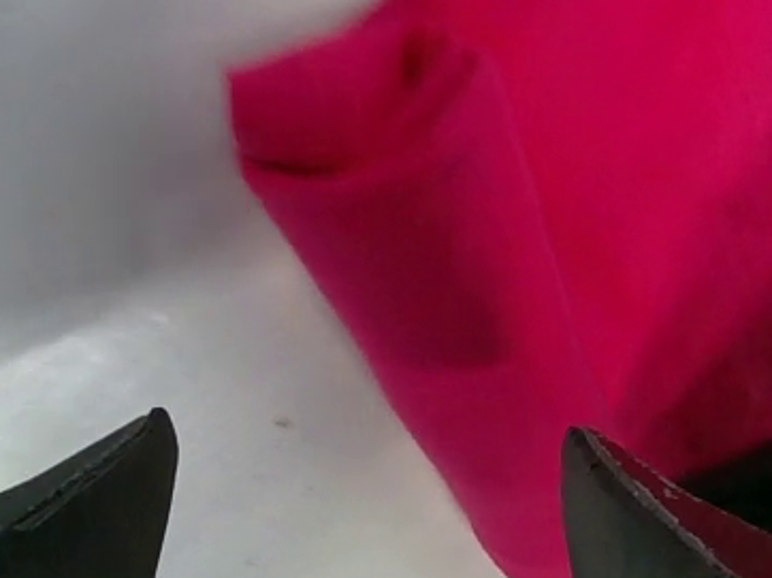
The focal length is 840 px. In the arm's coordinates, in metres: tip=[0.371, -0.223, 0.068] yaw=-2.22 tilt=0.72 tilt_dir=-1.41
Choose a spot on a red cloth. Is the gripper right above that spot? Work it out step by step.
Red cloth: pixel (613, 178)
Spot straight below the gripper: (253, 342)
Offset right in the picture ~ 0.102 m
Offset up in the picture ~ 0.029 m
Picture right, in the arm's axes = (cos(yaw), sin(yaw)) = (cos(-2.22), sin(-2.22)) = (-0.605, -0.797)
Picture up, in the arm's axes = (-sin(yaw), cos(yaw)) = (0.797, -0.605)
Move = offset right * picture right + offset up * picture up = 0.102 * (-0.605, -0.797) + 0.029 * (0.797, -0.605) = (-0.039, -0.099) m
Target = tip + move = (0.371, -0.223) + (-0.039, -0.099) = (0.332, -0.322) m
Length of the move = sqrt((-0.039)**2 + (-0.099)**2) = 0.106 m
Lined up (within 0.02 m)? 0.106 >= 0.02, so no
